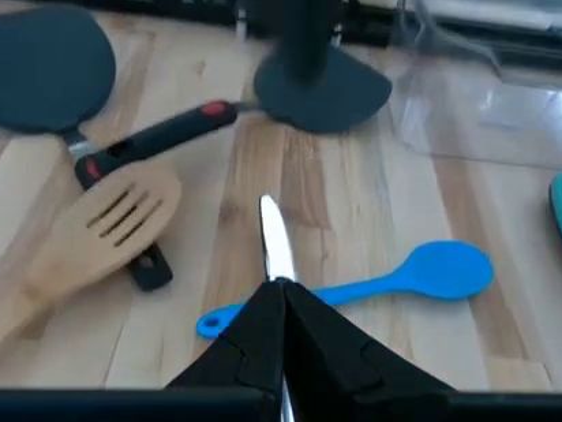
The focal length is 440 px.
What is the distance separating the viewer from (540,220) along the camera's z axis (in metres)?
0.370

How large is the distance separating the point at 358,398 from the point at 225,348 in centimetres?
2.2

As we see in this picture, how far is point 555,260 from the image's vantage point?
343mm

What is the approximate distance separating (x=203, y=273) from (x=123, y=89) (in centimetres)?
21.9

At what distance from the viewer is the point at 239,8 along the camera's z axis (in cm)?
49.8

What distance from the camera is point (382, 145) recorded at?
40.7cm

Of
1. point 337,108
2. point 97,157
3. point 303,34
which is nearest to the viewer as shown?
point 303,34

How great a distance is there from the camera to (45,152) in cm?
33.7

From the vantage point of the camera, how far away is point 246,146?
37.8cm

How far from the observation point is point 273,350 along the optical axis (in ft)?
0.225

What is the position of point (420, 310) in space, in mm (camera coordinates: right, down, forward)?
(89, 65, 294)

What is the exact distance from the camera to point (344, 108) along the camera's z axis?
0.413 metres

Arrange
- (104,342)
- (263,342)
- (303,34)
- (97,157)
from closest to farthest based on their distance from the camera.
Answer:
(263,342) → (303,34) → (104,342) → (97,157)

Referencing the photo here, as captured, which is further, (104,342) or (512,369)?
(512,369)

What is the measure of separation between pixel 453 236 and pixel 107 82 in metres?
0.310

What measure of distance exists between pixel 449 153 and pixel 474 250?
12.1 cm

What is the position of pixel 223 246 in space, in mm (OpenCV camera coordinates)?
(-41, 25, 304)

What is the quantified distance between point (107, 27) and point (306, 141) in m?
0.270

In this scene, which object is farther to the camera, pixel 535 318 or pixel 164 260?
pixel 535 318

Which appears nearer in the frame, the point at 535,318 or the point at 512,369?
the point at 512,369

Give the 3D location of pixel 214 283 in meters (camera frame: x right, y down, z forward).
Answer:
(-0.043, 0.047, 0.283)

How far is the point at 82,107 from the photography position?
14.23 inches

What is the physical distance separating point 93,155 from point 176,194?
70mm
